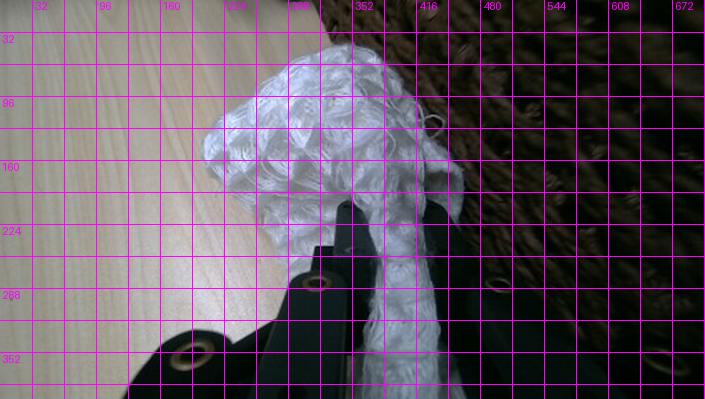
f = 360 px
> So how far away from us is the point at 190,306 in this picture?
0.134 m
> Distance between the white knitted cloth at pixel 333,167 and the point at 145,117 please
0.133 m
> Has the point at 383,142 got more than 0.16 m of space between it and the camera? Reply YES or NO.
NO
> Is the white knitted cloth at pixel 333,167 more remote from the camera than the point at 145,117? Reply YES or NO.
NO
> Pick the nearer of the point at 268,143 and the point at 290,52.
the point at 268,143
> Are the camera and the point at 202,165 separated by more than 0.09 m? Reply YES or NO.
YES
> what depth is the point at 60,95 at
0.185 m
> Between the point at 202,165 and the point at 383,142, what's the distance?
0.108 m
